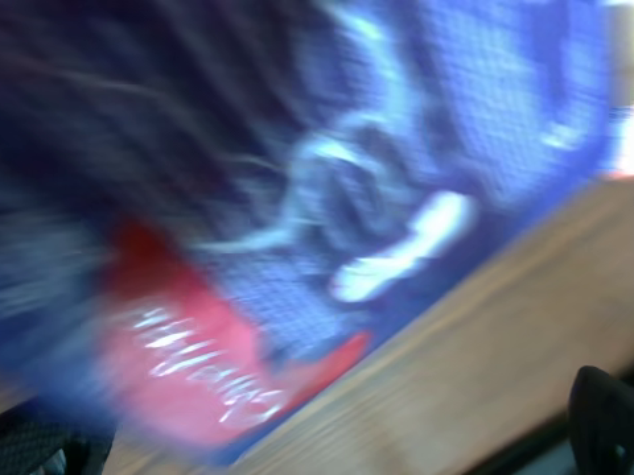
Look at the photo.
<question>Estimate the distance from the camera to point (110,407). Round it.</question>
<answer>9 cm</answer>
<question>Measure the straight-line distance from point (126,331) to point (110,407). Round it.</question>
<answer>5 cm</answer>
<question>What depth does the camera see point (324,399) at? Round it.</question>
<answer>20 cm</answer>
<question>Depth estimate for point (163,256), please. Round it.</question>
<answer>13 cm</answer>
<question>Distance from camera to point (499,437): does it exceed 73 cm?</question>
<answer>No</answer>
<question>depth of point (126,331)
Round it.</question>
<answer>13 cm</answer>
